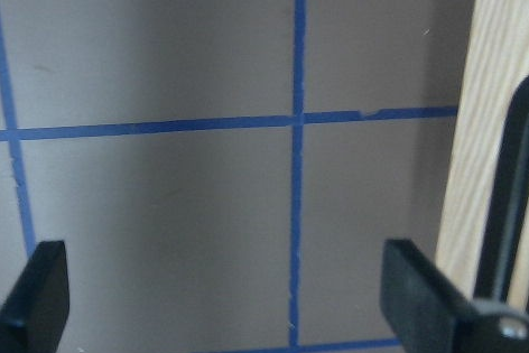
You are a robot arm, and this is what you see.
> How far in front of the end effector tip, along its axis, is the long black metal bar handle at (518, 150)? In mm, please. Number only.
58
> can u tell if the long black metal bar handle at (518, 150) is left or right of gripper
right
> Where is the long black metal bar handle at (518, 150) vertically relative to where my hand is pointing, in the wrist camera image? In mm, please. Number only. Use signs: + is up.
+17
